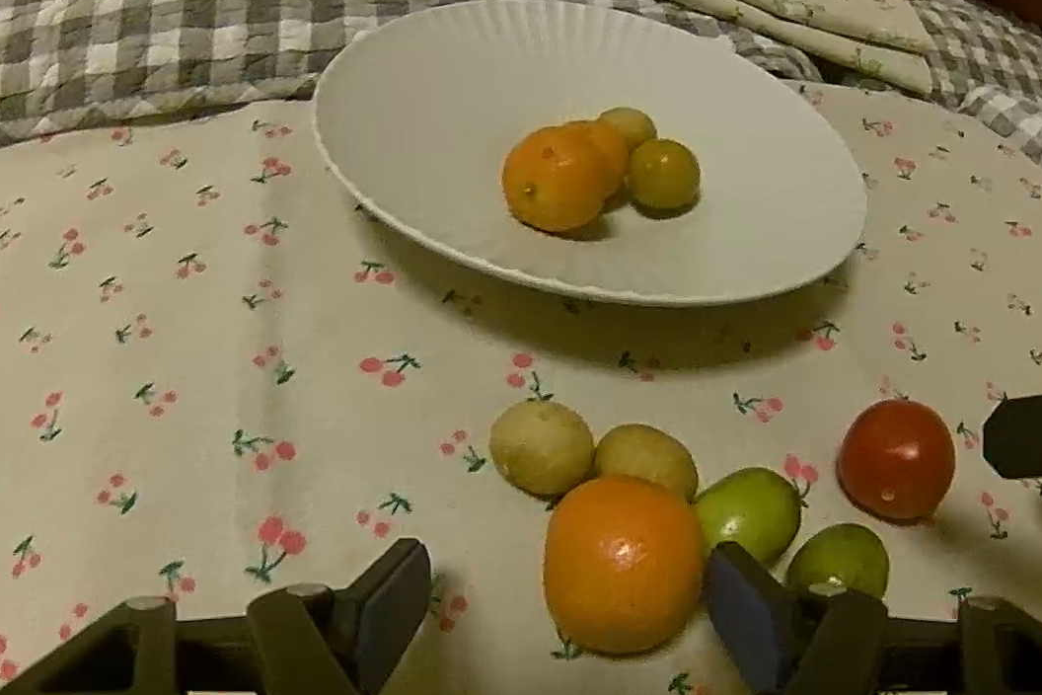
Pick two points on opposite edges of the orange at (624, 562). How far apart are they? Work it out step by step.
Real size ≈ 4.0 cm
Endpoints: (624, 477), (624, 654)
Size in pixels = 654 - 477 = 177 px
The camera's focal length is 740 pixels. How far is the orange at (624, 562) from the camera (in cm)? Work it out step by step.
Depth = focal length · real size / size in pixels = 740 · 4.0 / 177 = 16.7 cm
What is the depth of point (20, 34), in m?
0.242
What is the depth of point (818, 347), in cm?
25.7
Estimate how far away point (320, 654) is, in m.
0.081
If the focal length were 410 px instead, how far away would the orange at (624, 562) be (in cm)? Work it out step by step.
Depth = focal length · real size / size in pixels = 410 · 4.0 / 177 = 9.3 cm
